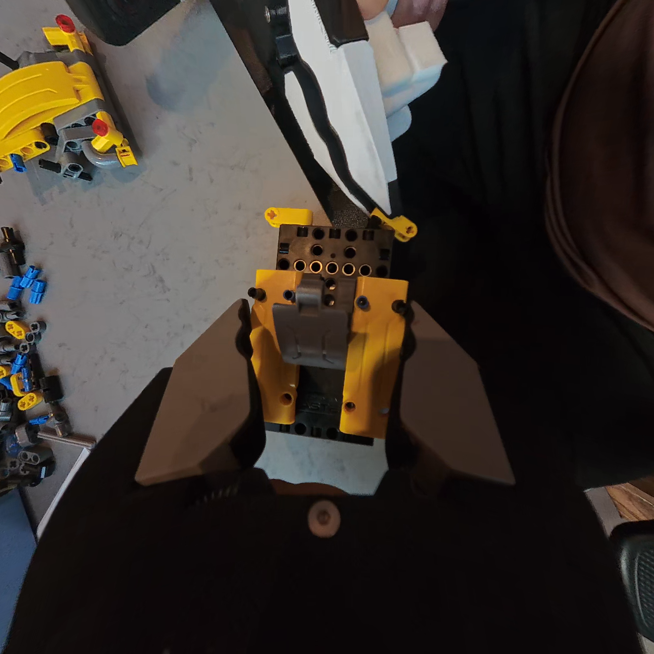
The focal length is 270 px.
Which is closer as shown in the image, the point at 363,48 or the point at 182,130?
the point at 363,48

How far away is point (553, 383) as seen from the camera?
0.243m

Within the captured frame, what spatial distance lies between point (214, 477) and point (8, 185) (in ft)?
0.839

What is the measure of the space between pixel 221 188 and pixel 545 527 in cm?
19.7

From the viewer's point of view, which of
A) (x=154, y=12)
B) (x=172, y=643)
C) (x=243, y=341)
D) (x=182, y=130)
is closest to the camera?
(x=172, y=643)

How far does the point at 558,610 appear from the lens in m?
0.040

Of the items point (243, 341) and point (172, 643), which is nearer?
point (172, 643)

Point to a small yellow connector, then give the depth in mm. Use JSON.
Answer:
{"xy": [398, 226], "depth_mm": 133}

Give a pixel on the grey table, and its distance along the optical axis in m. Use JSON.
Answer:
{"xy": [170, 247], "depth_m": 0.170}

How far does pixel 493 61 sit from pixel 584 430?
0.324 meters

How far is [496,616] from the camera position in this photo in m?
0.040

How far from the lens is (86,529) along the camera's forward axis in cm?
5.2

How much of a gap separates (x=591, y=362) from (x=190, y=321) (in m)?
0.317

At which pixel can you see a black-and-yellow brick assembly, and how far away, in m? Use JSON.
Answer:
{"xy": [330, 339], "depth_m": 0.117}

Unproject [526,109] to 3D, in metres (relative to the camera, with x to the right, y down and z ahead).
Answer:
(0.172, -0.188, 0.237)

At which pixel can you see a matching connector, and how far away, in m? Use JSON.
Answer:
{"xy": [288, 216], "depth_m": 0.136}

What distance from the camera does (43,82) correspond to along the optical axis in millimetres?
148

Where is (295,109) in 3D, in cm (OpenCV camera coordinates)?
(-1.8, -12.3, 15.6)

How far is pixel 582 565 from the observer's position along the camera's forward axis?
0.047 metres

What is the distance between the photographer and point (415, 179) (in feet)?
0.984

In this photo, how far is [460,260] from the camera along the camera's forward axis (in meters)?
0.290

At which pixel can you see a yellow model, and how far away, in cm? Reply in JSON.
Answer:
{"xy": [46, 113], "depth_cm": 15.3}
